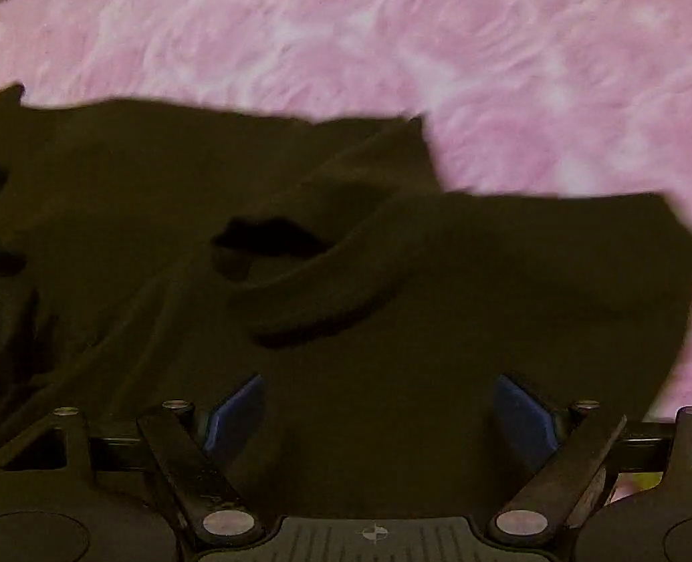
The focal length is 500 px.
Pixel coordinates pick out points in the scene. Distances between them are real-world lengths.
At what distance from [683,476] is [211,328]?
18.1 centimetres

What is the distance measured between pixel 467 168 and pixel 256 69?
166 millimetres

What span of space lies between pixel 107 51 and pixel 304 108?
23.8cm

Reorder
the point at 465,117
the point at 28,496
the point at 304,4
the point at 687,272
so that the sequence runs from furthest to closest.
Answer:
the point at 304,4 → the point at 465,117 → the point at 687,272 → the point at 28,496

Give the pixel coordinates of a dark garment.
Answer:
(442, 278)

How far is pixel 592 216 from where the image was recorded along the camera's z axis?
21.5cm

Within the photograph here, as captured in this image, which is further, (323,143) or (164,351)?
(323,143)

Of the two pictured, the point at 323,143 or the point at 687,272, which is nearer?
the point at 687,272

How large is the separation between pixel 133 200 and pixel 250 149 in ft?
0.260

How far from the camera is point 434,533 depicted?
0.194 feet

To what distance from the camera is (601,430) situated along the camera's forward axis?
0.078 metres

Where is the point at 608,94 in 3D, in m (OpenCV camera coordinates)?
(0.151, -0.108, 0.247)

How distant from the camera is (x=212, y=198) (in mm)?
271

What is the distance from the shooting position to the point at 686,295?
19.0 centimetres

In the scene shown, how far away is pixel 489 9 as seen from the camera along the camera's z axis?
0.971 ft

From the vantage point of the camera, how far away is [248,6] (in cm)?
35.4

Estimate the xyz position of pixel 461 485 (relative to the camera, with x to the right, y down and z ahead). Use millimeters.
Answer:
(38, 69, 155)

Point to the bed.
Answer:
(576, 51)

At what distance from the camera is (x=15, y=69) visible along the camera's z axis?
45.3 centimetres
